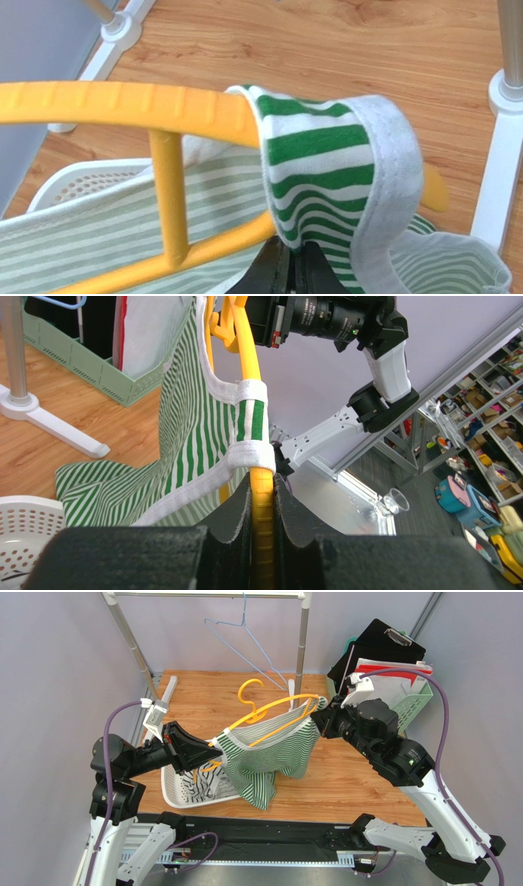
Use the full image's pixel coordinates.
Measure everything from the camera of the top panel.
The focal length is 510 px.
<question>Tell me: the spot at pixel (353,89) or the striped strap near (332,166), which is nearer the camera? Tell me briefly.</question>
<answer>Pretty sure it's the striped strap near (332,166).</answer>
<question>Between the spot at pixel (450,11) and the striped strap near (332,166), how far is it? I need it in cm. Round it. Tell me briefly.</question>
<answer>56 centimeters or so.</answer>
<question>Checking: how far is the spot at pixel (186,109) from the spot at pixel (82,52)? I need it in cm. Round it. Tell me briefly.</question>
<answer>Roughly 89 centimeters.</answer>
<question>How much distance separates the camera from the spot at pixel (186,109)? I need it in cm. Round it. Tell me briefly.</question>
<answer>11 centimeters or so.</answer>
